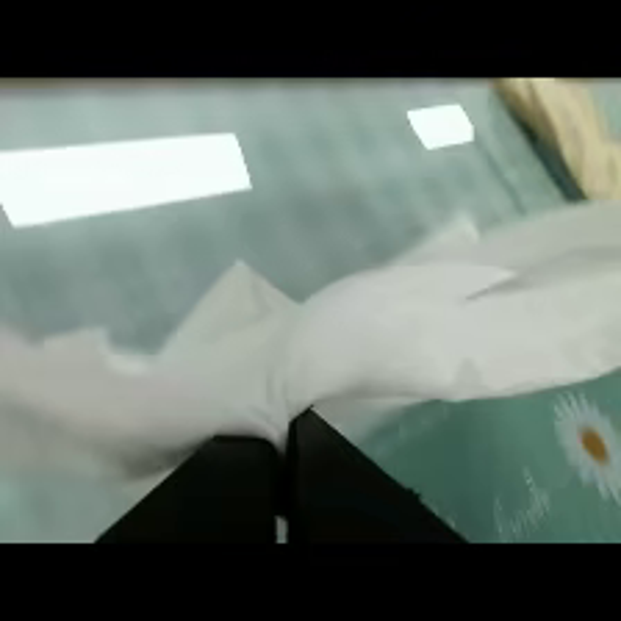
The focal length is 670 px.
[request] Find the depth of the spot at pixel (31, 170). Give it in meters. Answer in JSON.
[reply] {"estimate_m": 0.547}
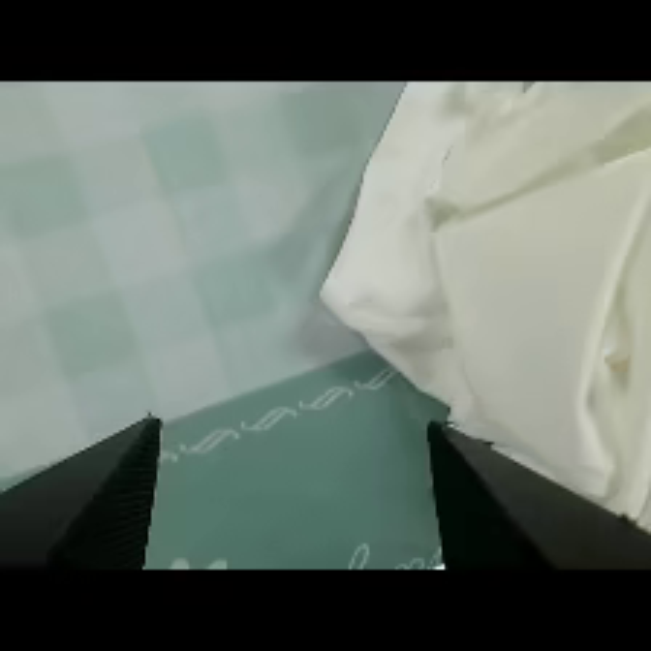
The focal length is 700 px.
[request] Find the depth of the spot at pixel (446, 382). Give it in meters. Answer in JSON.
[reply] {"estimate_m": 0.403}
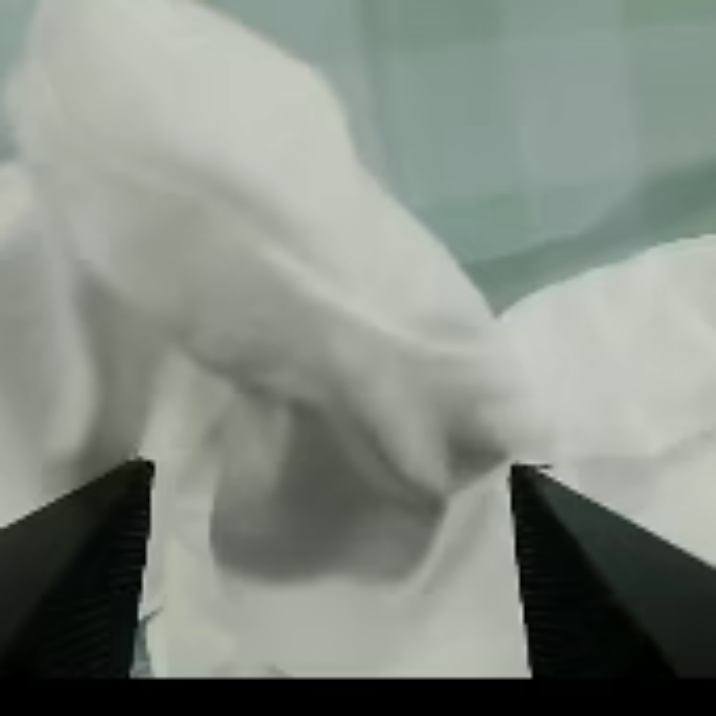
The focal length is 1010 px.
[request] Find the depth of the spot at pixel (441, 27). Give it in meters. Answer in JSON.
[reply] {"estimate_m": 0.244}
